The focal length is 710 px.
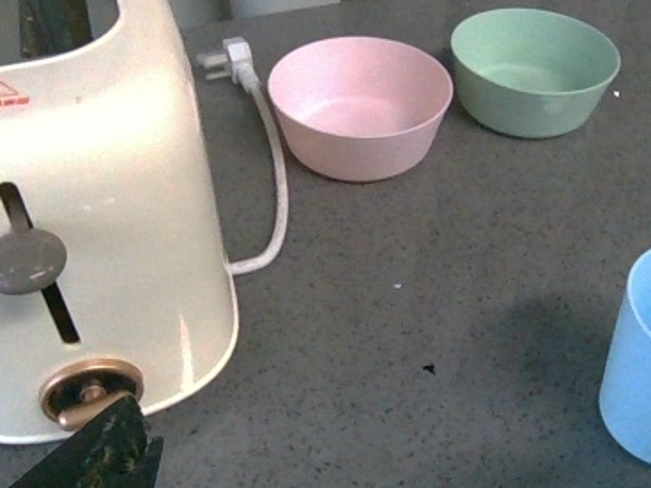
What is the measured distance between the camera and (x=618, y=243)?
410 millimetres

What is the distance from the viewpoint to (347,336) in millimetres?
362

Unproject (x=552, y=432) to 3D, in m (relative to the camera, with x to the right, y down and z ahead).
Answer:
(0.106, 0.088, 0.321)

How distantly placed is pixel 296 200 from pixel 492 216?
0.12m

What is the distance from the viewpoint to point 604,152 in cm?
47.2

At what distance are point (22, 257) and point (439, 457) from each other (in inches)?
7.67

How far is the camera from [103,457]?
0.277ft

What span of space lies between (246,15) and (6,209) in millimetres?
443

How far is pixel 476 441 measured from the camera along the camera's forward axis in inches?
12.55

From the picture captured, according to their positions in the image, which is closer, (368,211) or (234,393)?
(234,393)

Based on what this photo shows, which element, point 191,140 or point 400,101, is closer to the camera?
point 191,140

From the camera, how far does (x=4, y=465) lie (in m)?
0.31

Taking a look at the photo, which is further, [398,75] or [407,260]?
[398,75]

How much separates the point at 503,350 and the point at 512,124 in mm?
181

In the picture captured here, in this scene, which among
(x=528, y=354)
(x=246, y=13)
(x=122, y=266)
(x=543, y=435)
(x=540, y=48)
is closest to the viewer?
(x=122, y=266)

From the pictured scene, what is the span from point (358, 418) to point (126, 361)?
109 millimetres

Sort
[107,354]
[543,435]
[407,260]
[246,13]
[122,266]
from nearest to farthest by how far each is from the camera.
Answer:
[122,266] < [107,354] < [543,435] < [407,260] < [246,13]

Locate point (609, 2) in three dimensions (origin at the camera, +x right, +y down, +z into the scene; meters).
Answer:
(0.259, -0.220, 0.631)

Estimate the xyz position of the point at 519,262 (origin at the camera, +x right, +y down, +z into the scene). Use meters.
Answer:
(0.111, 0.011, 0.399)

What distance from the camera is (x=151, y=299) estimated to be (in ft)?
0.89

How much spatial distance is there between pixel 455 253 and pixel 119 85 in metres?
0.23

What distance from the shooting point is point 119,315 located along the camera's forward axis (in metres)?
0.27

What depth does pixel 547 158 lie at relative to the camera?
0.47 meters
